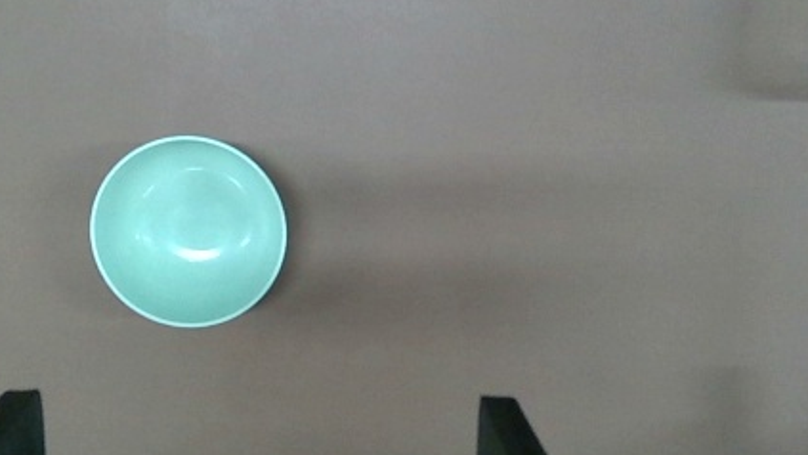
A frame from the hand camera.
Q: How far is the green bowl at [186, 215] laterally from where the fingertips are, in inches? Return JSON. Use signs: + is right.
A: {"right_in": -3.3}
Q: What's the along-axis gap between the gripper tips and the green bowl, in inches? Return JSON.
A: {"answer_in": 15.5}
